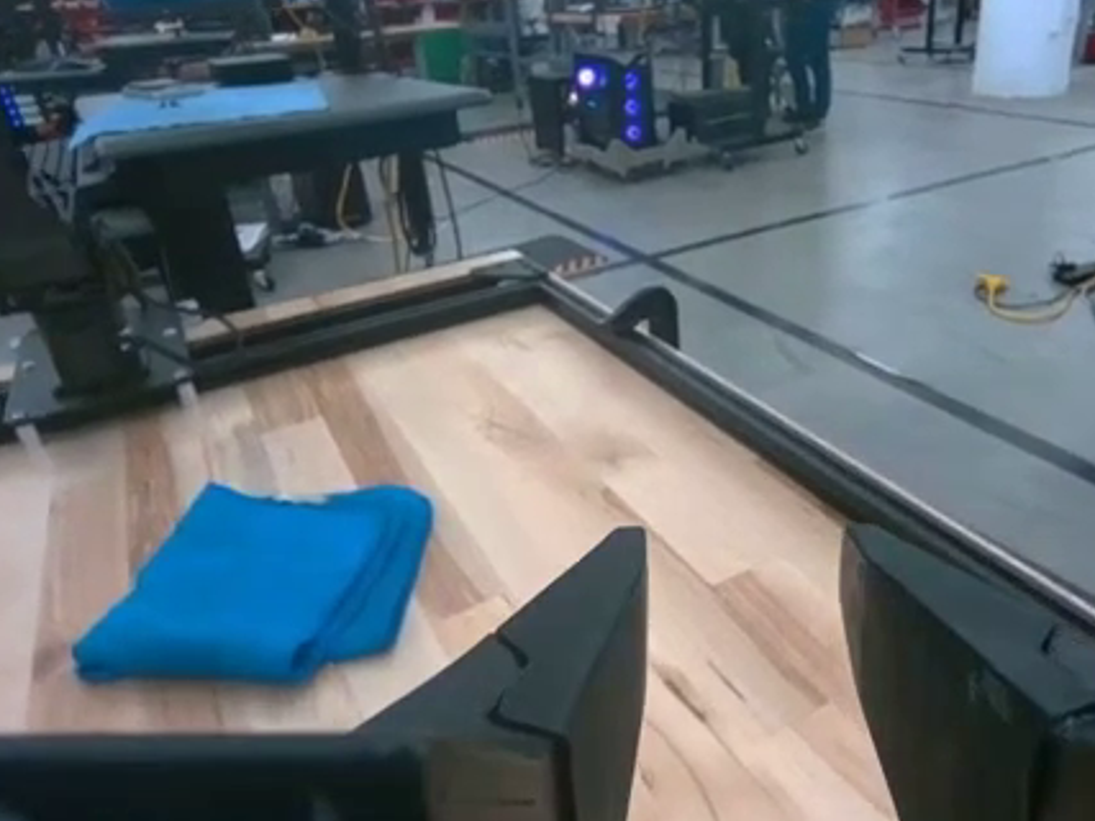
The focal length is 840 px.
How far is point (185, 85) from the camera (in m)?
1.30
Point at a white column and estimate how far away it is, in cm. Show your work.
Location: (1039, 44)
Opposite edges: (981, 15), (1078, 25)
Size in pixels = sqrt((1078 - 981)**2 + (25 - 15)**2) = 98 px
True size ~ 63.2 cm
Depth = focal length * true size / size in pixels = 840 * 63.2 / 98 = 541.7 cm
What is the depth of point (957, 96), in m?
6.14
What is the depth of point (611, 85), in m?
4.81
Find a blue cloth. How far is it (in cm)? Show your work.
Location: (260, 103)
Opposite edges: (80, 124), (318, 88)
Size in pixels = sqrt((318 - 80)**2 + (124 - 88)**2) = 241 px
True size ~ 30.8 cm
Depth = focal length * true size / size in pixels = 840 * 30.8 / 241 = 107.4 cm
